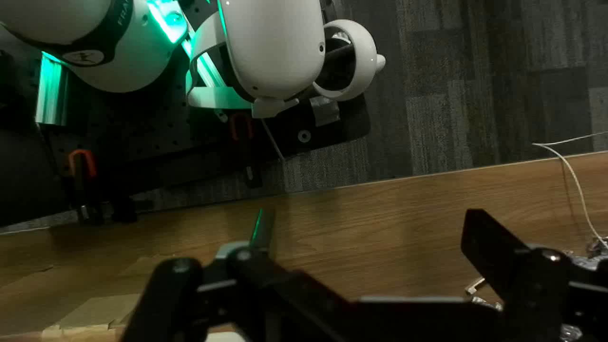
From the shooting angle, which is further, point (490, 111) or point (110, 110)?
point (490, 111)

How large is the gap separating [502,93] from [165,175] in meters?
1.39

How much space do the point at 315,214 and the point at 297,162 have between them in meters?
0.74

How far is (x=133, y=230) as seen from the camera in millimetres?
586

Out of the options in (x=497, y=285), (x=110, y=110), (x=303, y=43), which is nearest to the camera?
(x=497, y=285)

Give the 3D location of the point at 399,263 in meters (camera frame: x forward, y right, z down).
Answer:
(0.629, 0.169, 0.164)

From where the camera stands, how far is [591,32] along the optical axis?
4.717ft

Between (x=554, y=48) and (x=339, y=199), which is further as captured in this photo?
(x=554, y=48)

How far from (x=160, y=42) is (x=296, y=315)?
426 mm

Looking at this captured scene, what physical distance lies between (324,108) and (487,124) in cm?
115.0

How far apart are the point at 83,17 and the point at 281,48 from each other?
0.18 m

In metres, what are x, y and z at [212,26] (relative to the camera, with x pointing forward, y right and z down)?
(0.332, -0.089, -0.139)

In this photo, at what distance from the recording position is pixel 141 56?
1.338 ft

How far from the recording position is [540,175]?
64.9 cm

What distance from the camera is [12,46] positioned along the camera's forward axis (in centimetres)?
48.6

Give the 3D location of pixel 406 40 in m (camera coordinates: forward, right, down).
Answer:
(1.364, 0.392, -0.519)

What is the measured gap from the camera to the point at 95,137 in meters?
0.49

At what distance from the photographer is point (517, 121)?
1423mm

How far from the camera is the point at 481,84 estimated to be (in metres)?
1.40

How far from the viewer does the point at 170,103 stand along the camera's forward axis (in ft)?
1.62

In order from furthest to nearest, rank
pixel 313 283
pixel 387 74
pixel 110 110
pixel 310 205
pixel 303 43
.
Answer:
pixel 387 74, pixel 310 205, pixel 110 110, pixel 303 43, pixel 313 283

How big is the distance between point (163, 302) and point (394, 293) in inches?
23.71

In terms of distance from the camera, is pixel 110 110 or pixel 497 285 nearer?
pixel 497 285
